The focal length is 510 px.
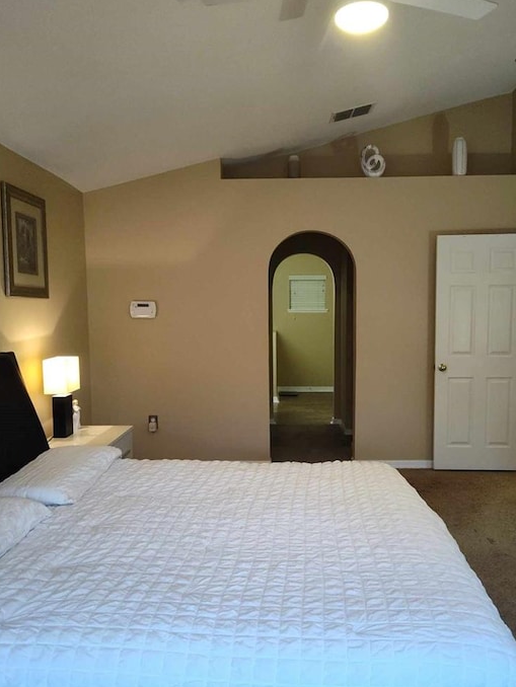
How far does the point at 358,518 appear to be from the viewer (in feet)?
6.21

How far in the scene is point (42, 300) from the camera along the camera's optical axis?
137 inches

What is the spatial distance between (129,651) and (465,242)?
156 inches

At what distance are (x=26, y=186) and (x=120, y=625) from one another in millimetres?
2864

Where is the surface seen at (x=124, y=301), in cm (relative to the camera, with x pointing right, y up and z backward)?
(-114, 36, -441)

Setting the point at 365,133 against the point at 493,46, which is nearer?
the point at 493,46

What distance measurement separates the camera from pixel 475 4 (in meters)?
2.05

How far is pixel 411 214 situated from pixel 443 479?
88.3 inches

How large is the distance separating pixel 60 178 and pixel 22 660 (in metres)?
3.45

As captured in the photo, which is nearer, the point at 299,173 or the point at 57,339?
the point at 57,339

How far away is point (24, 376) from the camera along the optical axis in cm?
316

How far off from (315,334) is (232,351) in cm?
464

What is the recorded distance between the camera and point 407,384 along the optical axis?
4411mm

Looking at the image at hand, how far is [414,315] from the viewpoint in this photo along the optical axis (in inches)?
173

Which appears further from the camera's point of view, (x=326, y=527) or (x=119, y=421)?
(x=119, y=421)

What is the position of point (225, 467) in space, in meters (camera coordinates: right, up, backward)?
(-0.17, -0.64, -2.60)

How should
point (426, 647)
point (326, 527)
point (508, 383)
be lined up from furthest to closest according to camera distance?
point (508, 383), point (326, 527), point (426, 647)

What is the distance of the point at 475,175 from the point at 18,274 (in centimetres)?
373

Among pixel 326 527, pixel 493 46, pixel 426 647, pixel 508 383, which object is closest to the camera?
pixel 426 647

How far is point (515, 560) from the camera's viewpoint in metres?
2.77

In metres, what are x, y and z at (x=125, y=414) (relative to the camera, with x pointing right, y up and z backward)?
(-1.16, -0.63, -4.46)

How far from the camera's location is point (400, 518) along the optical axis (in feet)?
6.10

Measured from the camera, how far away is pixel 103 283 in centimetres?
441
